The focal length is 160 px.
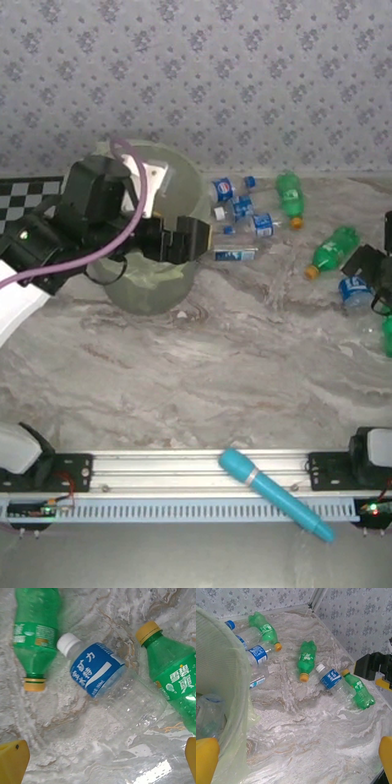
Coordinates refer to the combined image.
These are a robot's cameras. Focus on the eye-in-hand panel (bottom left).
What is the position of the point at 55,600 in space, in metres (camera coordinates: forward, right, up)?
(0.230, -0.060, 0.122)

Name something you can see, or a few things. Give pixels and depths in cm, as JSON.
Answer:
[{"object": "blue-labelled bottle", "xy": [105, 680], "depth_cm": 18.6}, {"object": "tabletop", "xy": [97, 747], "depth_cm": 25.5}]

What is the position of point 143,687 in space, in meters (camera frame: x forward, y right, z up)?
(0.236, 0.068, -0.003)

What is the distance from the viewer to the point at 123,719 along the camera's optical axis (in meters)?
0.243

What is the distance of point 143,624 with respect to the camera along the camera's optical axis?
0.233 meters

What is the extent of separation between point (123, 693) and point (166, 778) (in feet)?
0.462

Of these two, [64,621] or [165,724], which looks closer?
[165,724]

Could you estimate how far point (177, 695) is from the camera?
17.3 centimetres

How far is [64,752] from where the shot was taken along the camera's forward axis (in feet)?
0.886

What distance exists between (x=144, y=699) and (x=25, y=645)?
7.21 inches

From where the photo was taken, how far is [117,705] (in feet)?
0.806

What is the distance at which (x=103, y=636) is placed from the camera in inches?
9.78

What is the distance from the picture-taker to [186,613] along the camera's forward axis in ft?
0.714

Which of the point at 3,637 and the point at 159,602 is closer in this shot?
the point at 159,602

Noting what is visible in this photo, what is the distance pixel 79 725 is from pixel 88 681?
101mm

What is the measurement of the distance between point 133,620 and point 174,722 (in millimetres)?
161

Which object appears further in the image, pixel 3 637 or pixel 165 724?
pixel 3 637

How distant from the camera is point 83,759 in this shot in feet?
0.859
